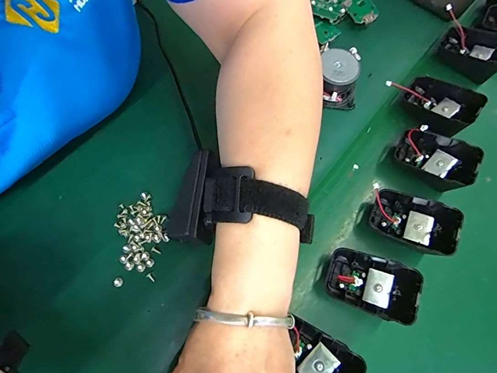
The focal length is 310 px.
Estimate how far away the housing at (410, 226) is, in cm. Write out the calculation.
Edge pixels: (369, 211), (459, 233)
Real size ≈ 8.2 cm
Apparent size = √((459 − 369)² + (233 − 211)²) = 93 px
Distance from the camera = focal length × real size ÷ apparent size = 310 × 8.2 ÷ 93 = 27.3 cm
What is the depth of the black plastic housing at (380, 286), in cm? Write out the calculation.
Edge pixels: (326, 272), (419, 298)
Real size ≈ 8.0 cm
Apparent size = √((419 − 326)² + (298 − 272)²) = 97 px
Distance from the camera = focal length × real size ÷ apparent size = 310 × 8.0 ÷ 97 = 25.6 cm
